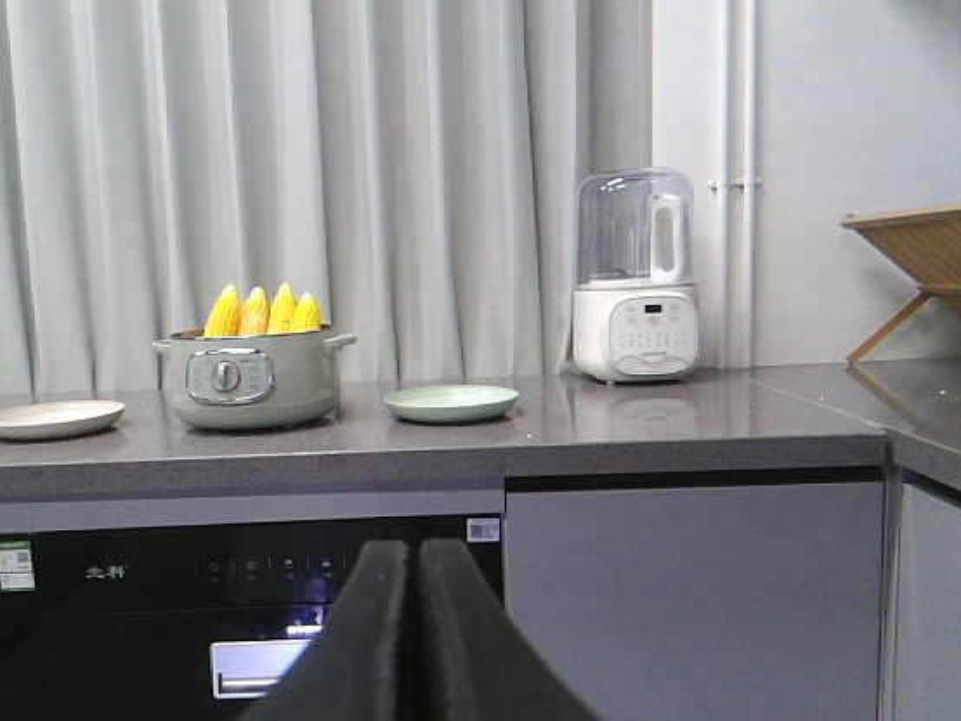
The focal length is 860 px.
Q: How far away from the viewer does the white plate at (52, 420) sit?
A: 1.30 metres
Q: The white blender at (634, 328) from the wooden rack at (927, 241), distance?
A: 0.47 metres
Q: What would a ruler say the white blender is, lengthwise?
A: 0.35 metres
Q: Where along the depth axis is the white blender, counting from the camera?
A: 1.44 metres
